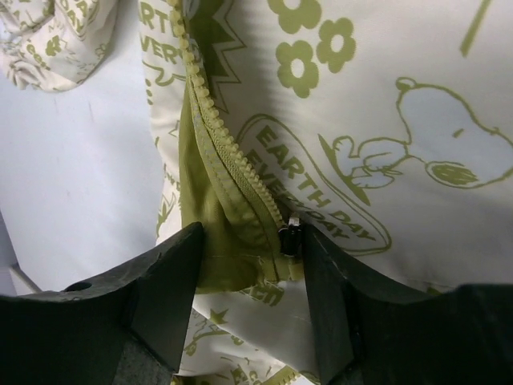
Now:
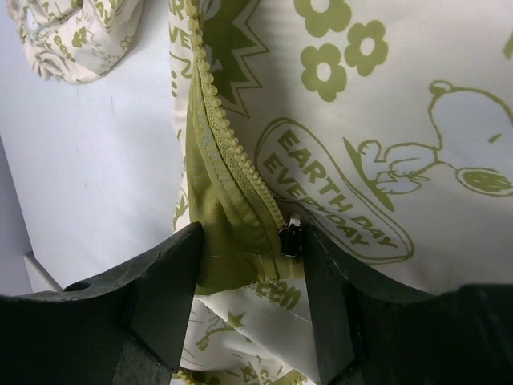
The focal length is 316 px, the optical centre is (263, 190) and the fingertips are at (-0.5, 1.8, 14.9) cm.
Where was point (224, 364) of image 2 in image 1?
[213, 368]
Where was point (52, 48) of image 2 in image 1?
[26, 57]
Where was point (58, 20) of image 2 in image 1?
[30, 28]
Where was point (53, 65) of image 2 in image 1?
[28, 74]
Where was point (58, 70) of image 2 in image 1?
[34, 78]
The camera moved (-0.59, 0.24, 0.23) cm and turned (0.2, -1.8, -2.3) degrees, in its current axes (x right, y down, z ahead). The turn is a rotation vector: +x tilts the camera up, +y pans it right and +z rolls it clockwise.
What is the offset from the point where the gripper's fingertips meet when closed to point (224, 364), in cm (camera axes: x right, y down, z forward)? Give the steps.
In image 1: (213, 368)
Lens distortion: small
With the camera's turn undone = (213, 368) rotated by (-0.2, 1.8, 2.3) degrees = (216, 367)
Shift in x = 216 - 224 = -8 px, too small to triangulate
Estimated depth ~ 18.1 cm
Right of the camera = (x - centre x) * depth / focal length = (224 - 263) * 18.1 / 316 = -2.2 cm
Down from the camera = (y - centre y) * depth / focal length = (364 - 190) * 18.1 / 316 = 10.0 cm
From the fingertips = (right, down, depth) - fingertips = (-2.2, 10.0, 18.1) - (-0.5, 1.8, 14.9) = (-1.7, 8.2, 3.2) cm
If I closed now, would that point be between the fingertips? no
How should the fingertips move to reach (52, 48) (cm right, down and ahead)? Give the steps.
In image 1: (26, 57)
Lens distortion: small
With the camera's turn undone = (26, 57) rotated by (-0.2, 1.8, 2.3) degrees = (47, 52)
Shift in x = 47 - 52 = -5 px, too small to triangulate
Estimated depth ~ 25.1 cm
Right of the camera ~ -17.0 cm
Down from the camera ~ -11.5 cm
From the fingertips = (right, down, depth) - fingertips = (-17.0, -11.5, 25.1) - (-0.5, 1.8, 14.9) = (-16.5, -13.3, 10.2) cm
If I closed now, would that point be between the fingertips? no
